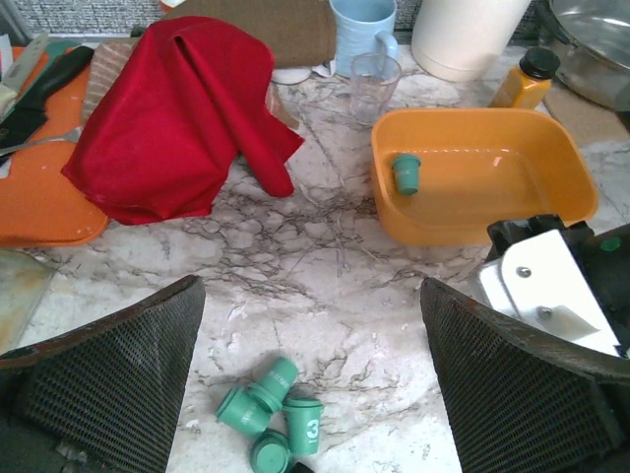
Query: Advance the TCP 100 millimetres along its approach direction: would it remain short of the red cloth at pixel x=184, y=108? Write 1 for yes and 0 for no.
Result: 1
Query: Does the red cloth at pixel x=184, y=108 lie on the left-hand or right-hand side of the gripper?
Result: left
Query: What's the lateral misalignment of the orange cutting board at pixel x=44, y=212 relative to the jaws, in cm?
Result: left: 29.4 centimetres
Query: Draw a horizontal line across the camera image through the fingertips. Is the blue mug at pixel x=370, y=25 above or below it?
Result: above
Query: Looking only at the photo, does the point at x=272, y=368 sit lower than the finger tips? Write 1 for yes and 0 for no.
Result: 1
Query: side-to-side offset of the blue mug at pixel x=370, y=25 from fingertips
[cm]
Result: right: 7.7 centimetres
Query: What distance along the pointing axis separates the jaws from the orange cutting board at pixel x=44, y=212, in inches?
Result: roughly 8.3 inches
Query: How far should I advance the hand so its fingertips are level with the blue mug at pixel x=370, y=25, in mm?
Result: roughly 433 millimetres
